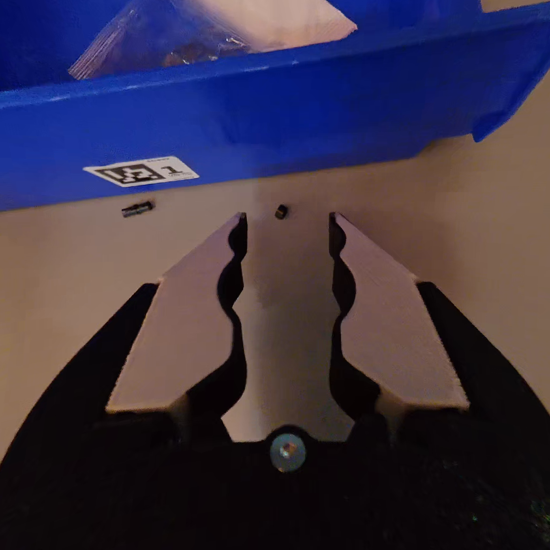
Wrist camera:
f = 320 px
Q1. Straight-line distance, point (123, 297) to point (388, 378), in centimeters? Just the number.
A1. 15.2

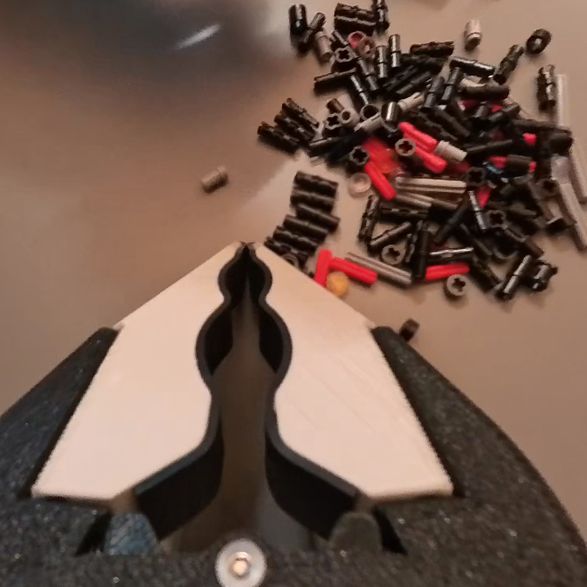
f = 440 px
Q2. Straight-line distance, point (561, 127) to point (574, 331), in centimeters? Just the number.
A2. 7.4

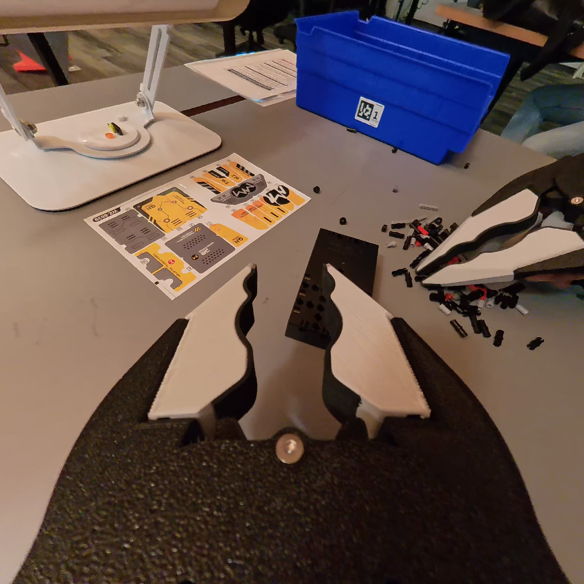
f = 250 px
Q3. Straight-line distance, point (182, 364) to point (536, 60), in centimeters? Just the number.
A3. 168.7

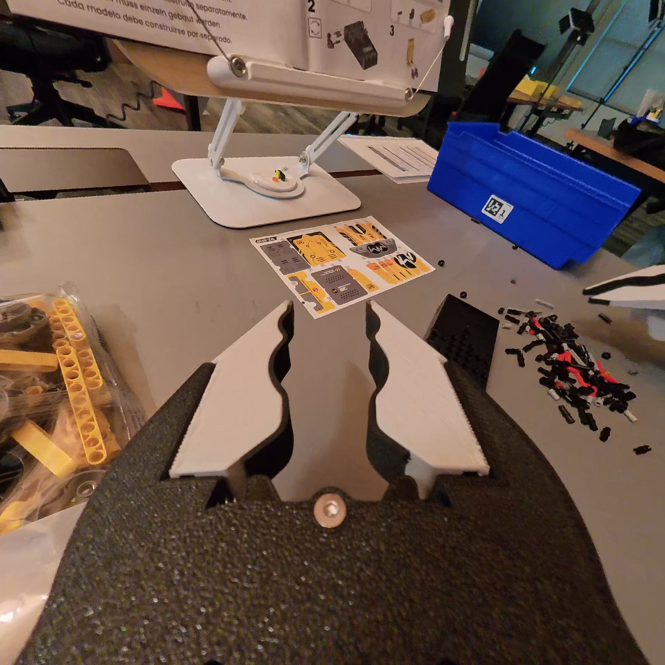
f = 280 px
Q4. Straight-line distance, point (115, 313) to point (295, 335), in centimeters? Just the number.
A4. 13.8

